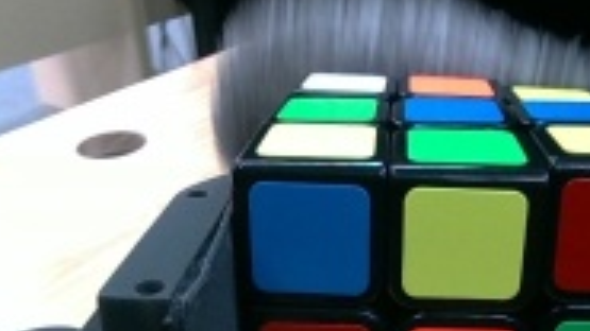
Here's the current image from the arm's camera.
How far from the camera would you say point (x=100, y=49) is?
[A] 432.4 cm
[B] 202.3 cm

[B]

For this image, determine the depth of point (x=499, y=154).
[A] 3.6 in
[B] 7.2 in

[A]

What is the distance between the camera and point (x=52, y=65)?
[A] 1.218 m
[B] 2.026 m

[B]

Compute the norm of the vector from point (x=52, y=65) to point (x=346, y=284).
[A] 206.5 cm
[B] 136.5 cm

[A]

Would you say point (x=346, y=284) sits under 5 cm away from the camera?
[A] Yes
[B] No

[B]

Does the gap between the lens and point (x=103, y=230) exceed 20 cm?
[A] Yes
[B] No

[A]

